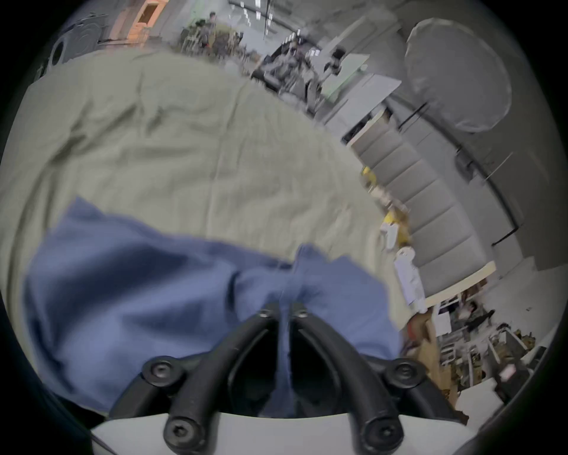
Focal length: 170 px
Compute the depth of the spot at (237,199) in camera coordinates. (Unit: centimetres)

20.7 centimetres

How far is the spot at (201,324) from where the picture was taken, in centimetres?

10.5 centimetres

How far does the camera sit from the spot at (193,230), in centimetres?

15.0 centimetres

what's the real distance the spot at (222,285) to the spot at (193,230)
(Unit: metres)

0.064 metres

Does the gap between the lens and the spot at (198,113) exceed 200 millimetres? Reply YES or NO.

YES

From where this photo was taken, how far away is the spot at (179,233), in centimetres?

14.0 centimetres

